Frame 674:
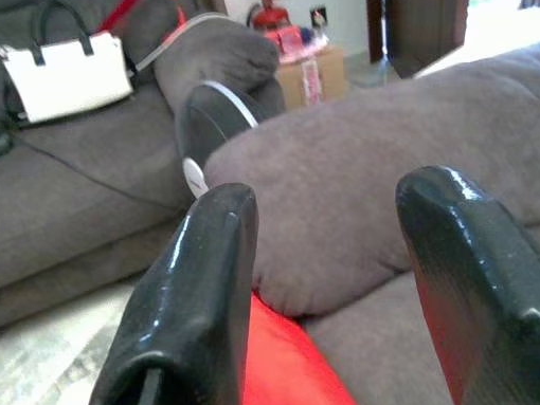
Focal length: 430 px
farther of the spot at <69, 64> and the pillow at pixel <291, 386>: The spot at <69, 64>
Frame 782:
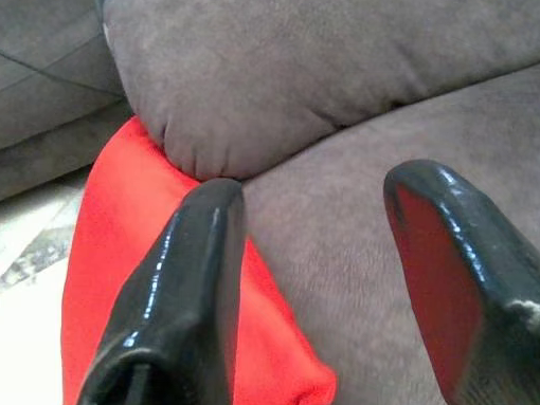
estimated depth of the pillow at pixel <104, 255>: 0.37 meters
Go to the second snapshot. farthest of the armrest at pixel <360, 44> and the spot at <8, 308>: The spot at <8, 308>
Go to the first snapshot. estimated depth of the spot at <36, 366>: 1.04 meters
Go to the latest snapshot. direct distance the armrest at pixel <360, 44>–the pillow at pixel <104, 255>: 0.29 meters
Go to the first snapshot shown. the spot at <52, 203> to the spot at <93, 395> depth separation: 0.88 meters
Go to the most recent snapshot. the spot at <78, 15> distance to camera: 0.83 meters
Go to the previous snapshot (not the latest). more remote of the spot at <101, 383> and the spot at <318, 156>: The spot at <318, 156>
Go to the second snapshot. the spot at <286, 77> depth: 0.37 meters
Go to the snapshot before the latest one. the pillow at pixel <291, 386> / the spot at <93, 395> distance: 0.35 meters
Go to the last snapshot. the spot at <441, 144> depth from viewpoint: 0.35 meters
